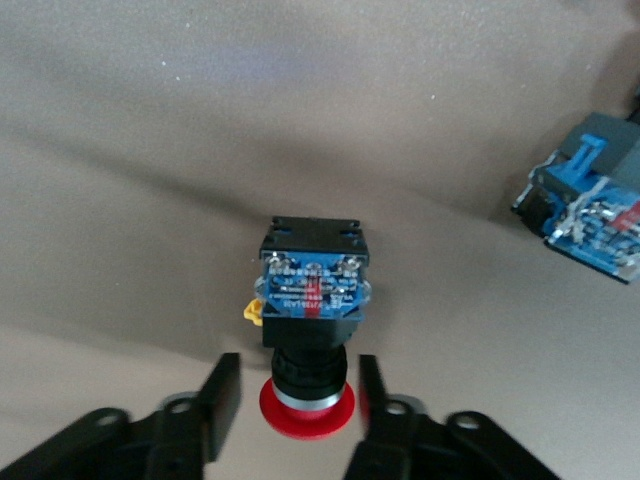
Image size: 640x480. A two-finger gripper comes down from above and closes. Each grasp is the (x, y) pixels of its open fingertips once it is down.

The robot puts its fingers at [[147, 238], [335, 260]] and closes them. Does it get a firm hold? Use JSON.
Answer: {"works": false, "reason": "finger_hits_object"}

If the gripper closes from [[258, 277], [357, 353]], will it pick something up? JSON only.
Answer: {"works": false, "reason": "finger_hits_object"}

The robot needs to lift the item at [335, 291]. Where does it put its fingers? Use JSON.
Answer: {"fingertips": [[242, 314], [377, 320]]}

